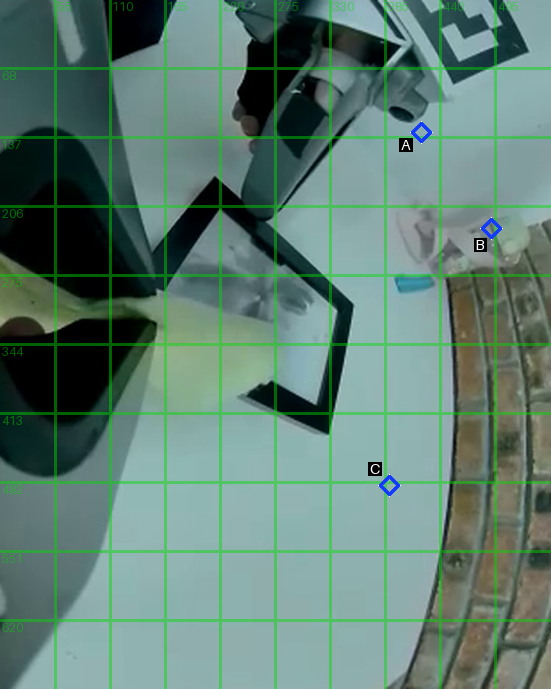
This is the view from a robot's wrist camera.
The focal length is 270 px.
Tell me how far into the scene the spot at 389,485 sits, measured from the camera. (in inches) I'd estimate 9.6 inches.
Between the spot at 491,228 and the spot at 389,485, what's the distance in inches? Roughly 16.9 inches.
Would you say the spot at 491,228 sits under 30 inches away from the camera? Yes
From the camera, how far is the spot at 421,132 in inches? The camera is 13.7 inches from the spot at 421,132.
